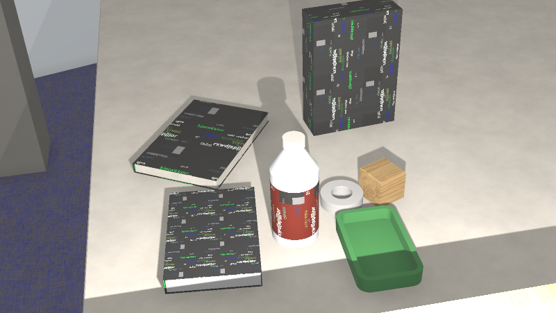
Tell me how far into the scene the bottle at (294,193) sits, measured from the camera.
91.2 cm
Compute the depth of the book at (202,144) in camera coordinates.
115.8 cm
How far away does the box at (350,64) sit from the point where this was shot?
114.6 cm
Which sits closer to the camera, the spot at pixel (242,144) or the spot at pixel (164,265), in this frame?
the spot at pixel (164,265)
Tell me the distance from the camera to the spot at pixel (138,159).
112.6 cm
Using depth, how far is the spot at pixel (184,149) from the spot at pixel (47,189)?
159.9 cm
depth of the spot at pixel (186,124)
121.3 cm
